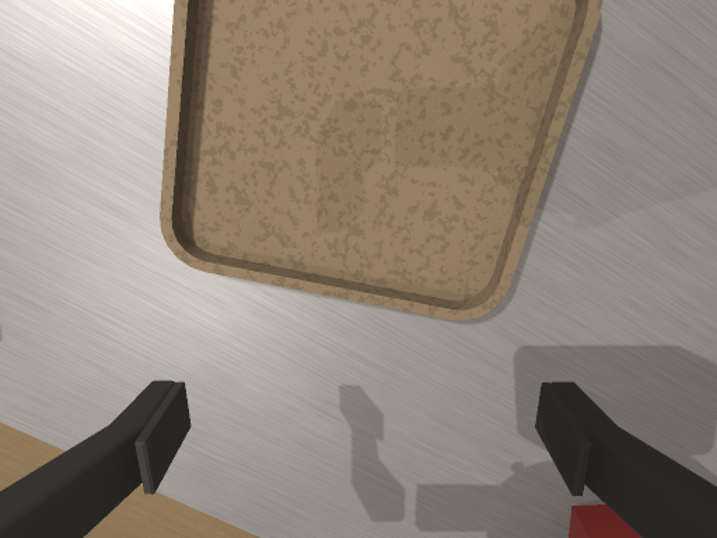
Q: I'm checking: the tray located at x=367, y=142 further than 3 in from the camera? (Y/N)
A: Y
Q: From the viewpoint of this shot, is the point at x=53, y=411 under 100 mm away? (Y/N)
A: N
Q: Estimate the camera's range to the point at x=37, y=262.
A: Roughly 18.5 cm from the viewpoint.
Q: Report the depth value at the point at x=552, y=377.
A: 20.1 cm from the camera.
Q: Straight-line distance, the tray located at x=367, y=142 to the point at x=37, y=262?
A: Straight line: 14.1 cm.
